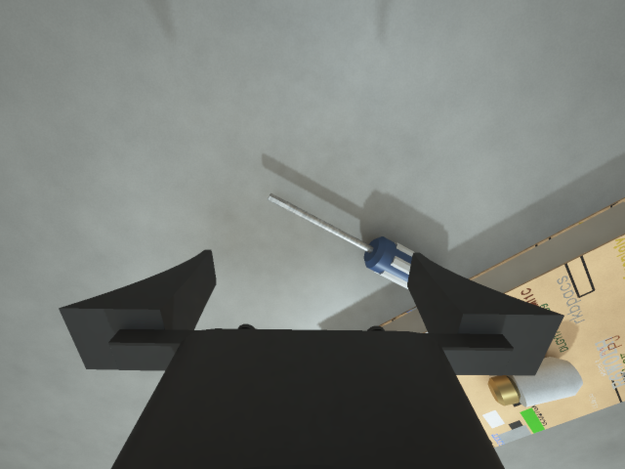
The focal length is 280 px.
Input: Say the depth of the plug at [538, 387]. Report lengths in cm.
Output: 17.5
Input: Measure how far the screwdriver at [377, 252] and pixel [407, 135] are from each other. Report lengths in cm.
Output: 6.6
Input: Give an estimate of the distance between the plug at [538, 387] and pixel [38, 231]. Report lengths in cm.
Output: 32.5
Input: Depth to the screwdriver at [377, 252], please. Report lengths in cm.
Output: 16.3
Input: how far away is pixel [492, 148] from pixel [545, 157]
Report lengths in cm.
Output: 3.2
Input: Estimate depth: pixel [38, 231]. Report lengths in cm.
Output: 17.8
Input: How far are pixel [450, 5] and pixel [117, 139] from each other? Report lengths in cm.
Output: 17.9
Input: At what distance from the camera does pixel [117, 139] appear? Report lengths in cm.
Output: 15.5
